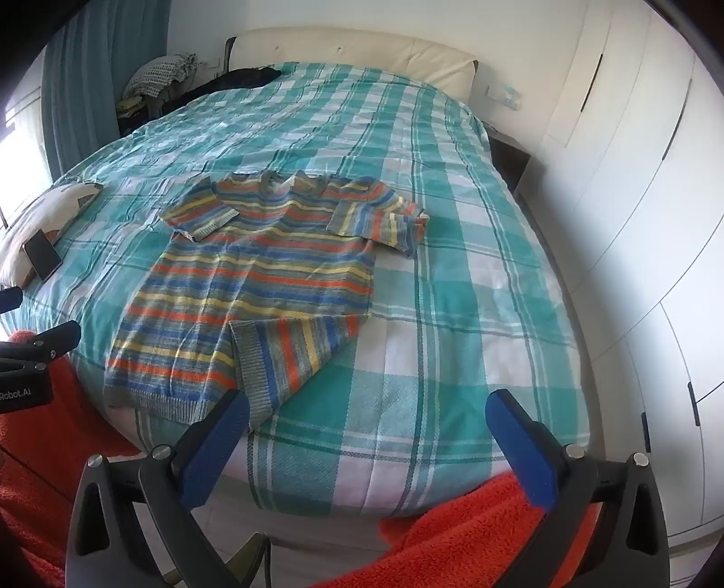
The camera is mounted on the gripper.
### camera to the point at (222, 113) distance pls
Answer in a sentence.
I'd say 91.7 cm.

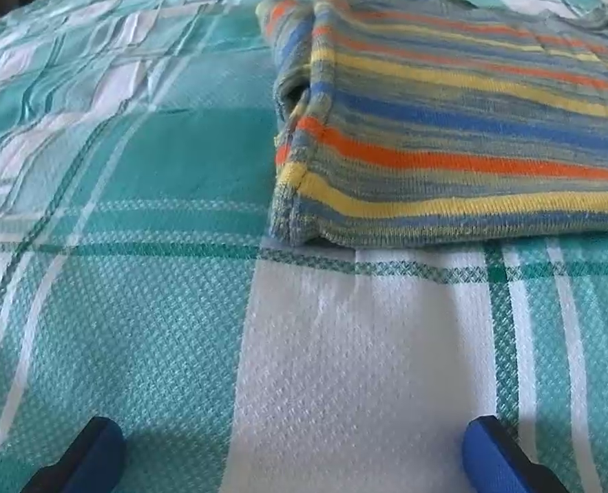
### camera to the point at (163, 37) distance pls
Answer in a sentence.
I'd say 27.7 cm.

